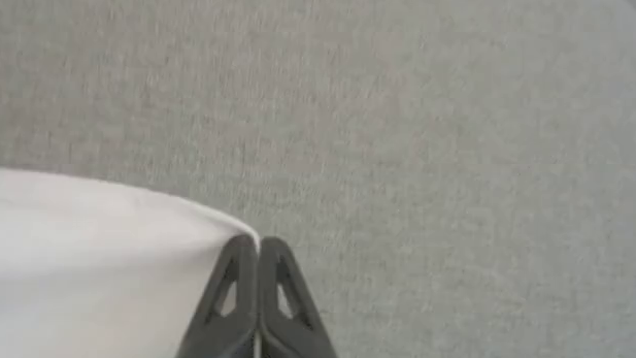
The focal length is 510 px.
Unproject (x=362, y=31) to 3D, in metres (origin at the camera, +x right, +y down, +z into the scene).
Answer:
(0.019, -0.064, 0.230)

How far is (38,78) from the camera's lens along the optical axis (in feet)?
0.548

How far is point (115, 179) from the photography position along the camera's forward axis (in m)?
0.163

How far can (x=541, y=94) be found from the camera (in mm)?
256

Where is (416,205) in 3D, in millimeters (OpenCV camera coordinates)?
(38, 11, 205)

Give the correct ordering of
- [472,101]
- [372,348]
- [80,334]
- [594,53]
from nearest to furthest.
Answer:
[80,334] → [372,348] → [472,101] → [594,53]

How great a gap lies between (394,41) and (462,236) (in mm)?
90

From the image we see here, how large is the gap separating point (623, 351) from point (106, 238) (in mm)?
206

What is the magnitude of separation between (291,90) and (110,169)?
7.7 cm

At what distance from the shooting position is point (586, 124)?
26.0cm

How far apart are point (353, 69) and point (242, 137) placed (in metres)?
0.060

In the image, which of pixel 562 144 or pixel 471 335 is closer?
pixel 471 335

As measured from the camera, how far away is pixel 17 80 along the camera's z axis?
0.538ft

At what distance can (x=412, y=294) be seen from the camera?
0.625 ft

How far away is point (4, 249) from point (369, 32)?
0.171 meters

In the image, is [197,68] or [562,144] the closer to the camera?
[197,68]

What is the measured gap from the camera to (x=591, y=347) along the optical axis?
0.214 metres

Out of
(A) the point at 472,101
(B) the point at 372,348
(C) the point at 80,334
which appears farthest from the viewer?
(A) the point at 472,101

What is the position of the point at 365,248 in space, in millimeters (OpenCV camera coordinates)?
(17, 26, 190)

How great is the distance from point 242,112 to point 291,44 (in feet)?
0.133

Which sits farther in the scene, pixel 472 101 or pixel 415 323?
pixel 472 101

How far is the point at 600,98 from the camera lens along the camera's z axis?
27.3 cm

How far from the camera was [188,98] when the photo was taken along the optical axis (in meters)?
0.186
